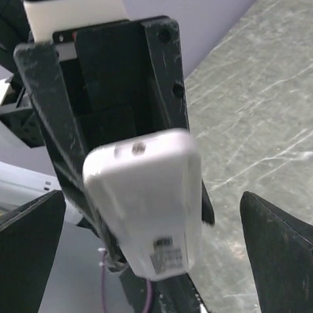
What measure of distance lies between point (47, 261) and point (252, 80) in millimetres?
569

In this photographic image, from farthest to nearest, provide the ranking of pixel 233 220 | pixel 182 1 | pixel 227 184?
1. pixel 182 1
2. pixel 227 184
3. pixel 233 220

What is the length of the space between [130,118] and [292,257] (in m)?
0.123

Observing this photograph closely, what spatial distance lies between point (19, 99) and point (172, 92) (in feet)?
0.622

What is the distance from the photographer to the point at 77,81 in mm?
177

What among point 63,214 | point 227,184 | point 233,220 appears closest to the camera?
point 63,214

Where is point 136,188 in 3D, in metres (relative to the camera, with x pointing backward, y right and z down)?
(-0.129, -0.008, 0.013)

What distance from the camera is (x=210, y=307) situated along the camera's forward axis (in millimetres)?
449

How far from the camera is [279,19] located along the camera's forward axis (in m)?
0.640

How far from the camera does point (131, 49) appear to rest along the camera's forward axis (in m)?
0.182

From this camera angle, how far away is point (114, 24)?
17.9 cm

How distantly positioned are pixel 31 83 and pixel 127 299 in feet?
1.603

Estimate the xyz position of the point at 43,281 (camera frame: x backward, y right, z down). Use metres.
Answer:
(-0.122, -0.045, 0.049)

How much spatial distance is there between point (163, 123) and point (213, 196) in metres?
0.381

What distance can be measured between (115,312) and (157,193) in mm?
509

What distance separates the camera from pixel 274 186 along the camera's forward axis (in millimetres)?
471

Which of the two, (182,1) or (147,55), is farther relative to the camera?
(182,1)

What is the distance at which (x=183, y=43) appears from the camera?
76.0 cm

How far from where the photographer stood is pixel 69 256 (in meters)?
0.736

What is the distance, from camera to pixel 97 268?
25.66 inches

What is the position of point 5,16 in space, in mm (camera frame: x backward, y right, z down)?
(-220, -107, -99)

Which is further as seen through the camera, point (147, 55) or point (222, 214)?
point (222, 214)

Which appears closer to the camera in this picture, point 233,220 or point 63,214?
point 63,214
